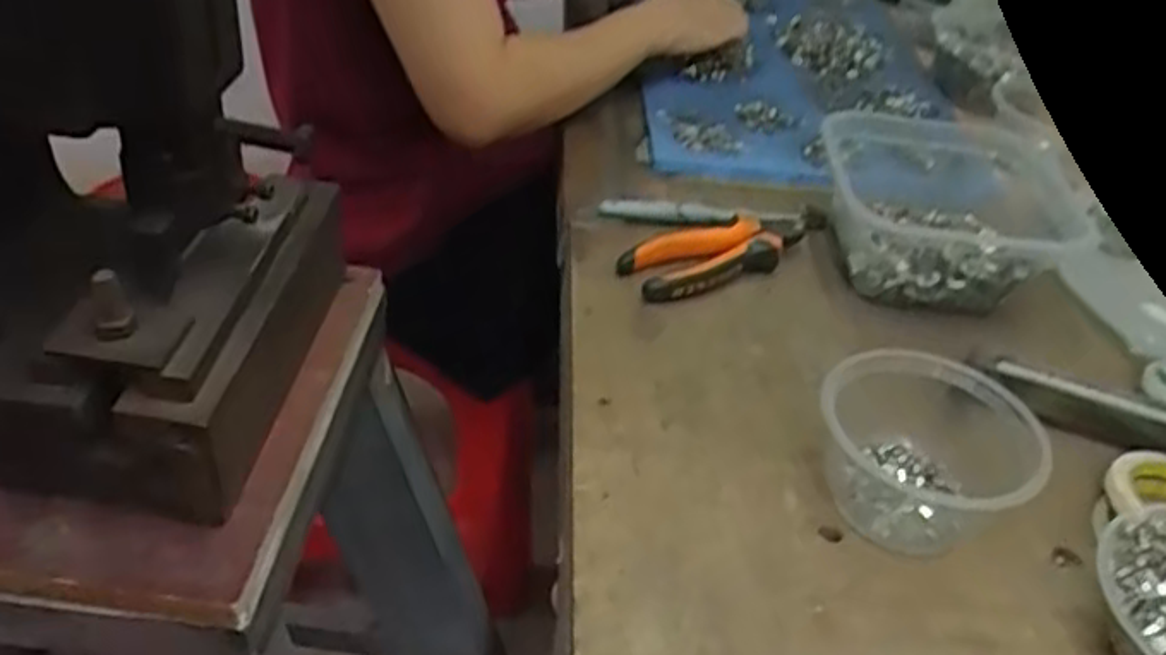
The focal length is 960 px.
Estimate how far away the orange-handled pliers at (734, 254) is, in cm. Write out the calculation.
Edges: (616, 273), (827, 221)
Physical size across the view ≈ 15.8 cm
Apparent size = √((827 − 616)² + (273 − 221)²) = 217 px
Distance from the camera = focal length × physical size ÷ apparent size = 960 × 15.8 ÷ 217 = 69.9 cm
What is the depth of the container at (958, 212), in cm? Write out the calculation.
Edges: (831, 221), (1090, 221)
Physical size across the view ≈ 19.5 cm
Apparent size = 1090 − 831 = 259 px
Distance from the camera = focal length × physical size ÷ apparent size = 960 × 19.5 ÷ 259 = 72.3 cm
